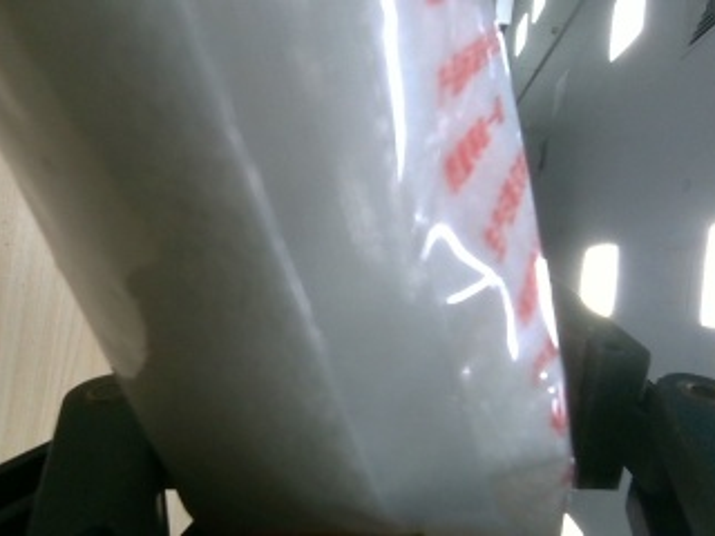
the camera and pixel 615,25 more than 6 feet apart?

yep

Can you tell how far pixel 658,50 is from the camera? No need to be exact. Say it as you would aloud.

eight feet

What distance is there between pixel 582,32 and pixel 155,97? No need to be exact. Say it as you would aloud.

eleven feet

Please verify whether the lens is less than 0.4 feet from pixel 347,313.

yep

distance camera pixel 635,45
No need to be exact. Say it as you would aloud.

nine feet

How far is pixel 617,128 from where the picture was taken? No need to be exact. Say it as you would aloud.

nine feet

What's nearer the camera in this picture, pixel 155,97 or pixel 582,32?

pixel 155,97

